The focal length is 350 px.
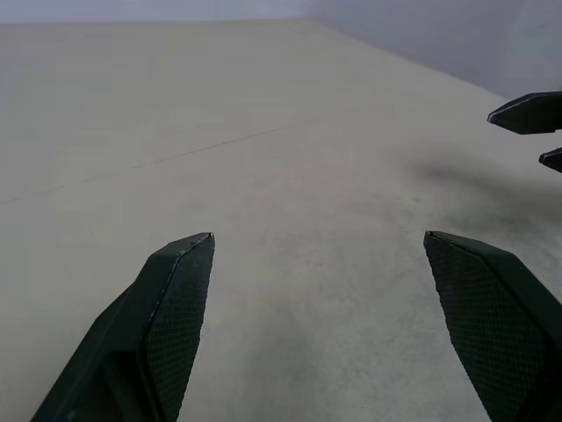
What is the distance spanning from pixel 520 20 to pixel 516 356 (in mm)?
1045

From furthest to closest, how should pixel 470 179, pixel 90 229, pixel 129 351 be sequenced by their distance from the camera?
pixel 470 179
pixel 90 229
pixel 129 351

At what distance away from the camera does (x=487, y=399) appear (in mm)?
72

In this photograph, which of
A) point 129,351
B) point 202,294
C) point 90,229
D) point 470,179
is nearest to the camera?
point 129,351

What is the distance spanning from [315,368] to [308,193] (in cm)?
13.5

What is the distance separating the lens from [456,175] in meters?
0.299

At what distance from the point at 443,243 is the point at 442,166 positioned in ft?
0.798

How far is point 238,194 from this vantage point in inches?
9.72

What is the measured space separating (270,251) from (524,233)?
0.617 feet

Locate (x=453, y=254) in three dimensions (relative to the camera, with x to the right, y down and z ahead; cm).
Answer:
(4.3, 1.1, 8.7)

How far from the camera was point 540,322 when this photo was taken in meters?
0.059

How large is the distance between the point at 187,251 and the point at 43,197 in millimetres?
193

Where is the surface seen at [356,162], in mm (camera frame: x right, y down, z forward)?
(66, -44, 300)

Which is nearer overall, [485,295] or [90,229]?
[485,295]

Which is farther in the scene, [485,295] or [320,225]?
[320,225]

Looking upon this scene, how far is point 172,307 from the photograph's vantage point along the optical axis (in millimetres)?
69

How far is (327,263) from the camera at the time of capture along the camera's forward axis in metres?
0.207

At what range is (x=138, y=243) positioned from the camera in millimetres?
203

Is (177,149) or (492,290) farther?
(177,149)

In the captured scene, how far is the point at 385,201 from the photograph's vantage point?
0.857ft

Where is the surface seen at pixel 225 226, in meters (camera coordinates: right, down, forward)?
(-0.036, 0.009, 0.221)

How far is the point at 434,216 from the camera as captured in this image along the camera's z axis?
9.86 inches
